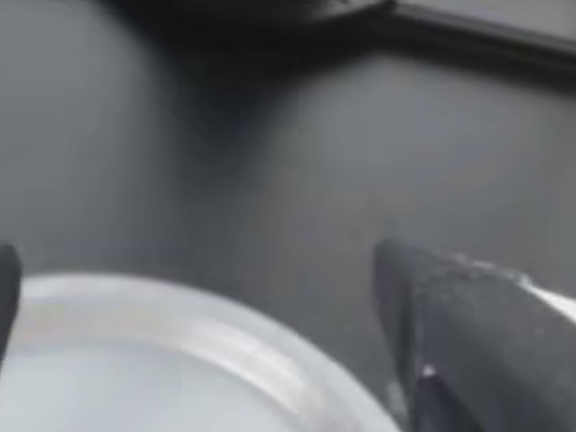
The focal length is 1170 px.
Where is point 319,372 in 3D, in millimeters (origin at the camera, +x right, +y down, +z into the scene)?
(14, 69, 520)

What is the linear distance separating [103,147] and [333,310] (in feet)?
0.527

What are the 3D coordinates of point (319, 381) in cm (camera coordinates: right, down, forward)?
(1.4, 7.3, 51.7)

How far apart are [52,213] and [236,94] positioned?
0.164m

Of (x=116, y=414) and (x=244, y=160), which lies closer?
(x=116, y=414)

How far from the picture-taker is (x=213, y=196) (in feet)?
2.037

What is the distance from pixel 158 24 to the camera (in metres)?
0.743

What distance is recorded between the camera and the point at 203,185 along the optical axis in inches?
24.66

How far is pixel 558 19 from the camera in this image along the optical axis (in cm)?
87.0

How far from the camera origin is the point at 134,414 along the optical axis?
492mm

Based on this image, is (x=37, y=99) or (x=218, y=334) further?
(x=37, y=99)

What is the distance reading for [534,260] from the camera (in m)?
0.637

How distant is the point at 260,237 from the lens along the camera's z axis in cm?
60.2

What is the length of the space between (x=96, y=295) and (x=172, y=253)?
60mm

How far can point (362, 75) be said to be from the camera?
74.7cm

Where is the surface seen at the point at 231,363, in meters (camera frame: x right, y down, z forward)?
(-0.025, 0.066, 0.524)

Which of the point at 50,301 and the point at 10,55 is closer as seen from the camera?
the point at 50,301

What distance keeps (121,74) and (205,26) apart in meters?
0.085

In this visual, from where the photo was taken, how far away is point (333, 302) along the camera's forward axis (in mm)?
577

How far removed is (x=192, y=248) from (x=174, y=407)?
0.356 feet

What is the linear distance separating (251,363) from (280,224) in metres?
0.110
